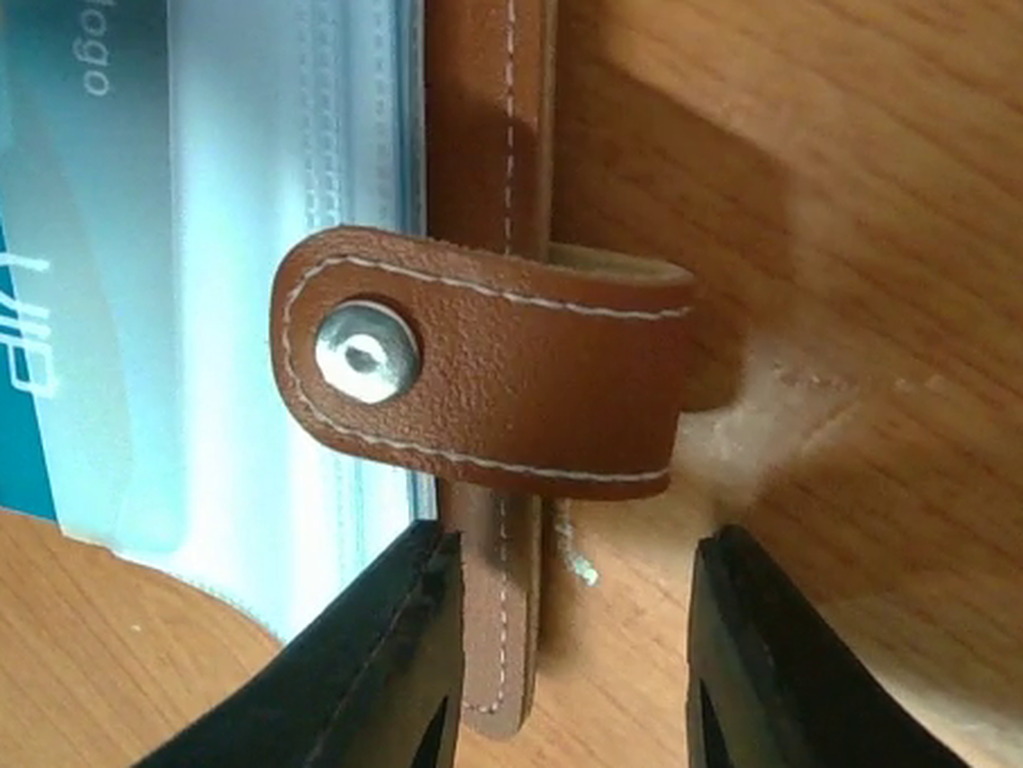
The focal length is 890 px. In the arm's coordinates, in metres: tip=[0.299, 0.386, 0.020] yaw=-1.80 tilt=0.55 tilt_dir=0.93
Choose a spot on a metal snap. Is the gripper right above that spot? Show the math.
Metal snap: at (366, 353)
Going straight down, the gripper lands at: (620, 526)
Error right in the picture ~ -0.012 m
Error up in the picture ~ 0.028 m
Picture right, in the arm's axes = (cos(yaw), sin(yaw)) = (cos(-1.80), sin(-1.80)) = (-0.227, -0.974)
Picture up, in the arm's axes = (-sin(yaw), cos(yaw)) = (0.974, -0.227)
Move = error right * picture right + error up * picture up = -0.012 * (-0.227, -0.974) + 0.028 * (0.974, -0.227) = (0.030, 0.005) m
Goal = tip + move = (0.299, 0.386) + (0.030, 0.005) = (0.329, 0.391) m
Distance to move = sqrt(0.030**2 + 0.005**2) = 0.030 m
Lined up (within 0.02 m)? 0.030 >= 0.02, so no
